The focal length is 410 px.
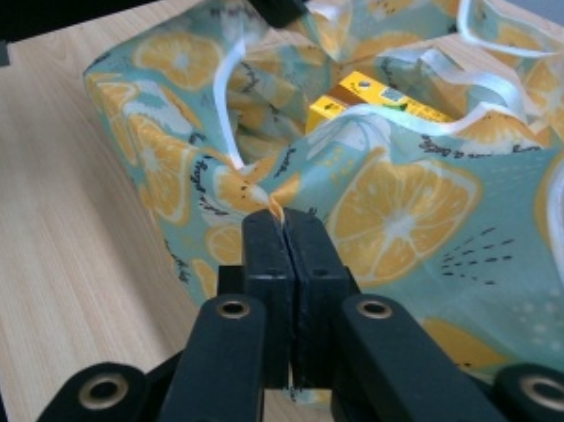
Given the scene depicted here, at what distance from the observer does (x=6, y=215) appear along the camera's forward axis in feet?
0.873

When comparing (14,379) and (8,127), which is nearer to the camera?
(14,379)

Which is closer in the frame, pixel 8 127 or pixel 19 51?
pixel 8 127

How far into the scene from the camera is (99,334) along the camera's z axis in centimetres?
22.2

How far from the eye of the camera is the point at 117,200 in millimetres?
282

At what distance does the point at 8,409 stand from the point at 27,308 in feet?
0.186

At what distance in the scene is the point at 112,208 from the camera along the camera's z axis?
0.277 metres

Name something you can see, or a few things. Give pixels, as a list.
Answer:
- bag (410, 217)
- carton (378, 97)

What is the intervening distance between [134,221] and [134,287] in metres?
0.051

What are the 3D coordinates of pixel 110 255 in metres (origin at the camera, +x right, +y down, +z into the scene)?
(-0.111, 0.029, 0.254)

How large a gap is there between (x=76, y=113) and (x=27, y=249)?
0.139 meters

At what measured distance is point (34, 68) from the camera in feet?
1.227

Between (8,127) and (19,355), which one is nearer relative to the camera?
(19,355)

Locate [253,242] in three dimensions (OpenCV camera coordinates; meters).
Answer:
(-0.007, 0.007, 0.091)

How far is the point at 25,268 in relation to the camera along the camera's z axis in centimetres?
24.3

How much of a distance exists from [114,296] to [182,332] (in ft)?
0.159

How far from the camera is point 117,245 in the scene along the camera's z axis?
0.259 meters

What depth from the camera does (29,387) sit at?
20.1 cm
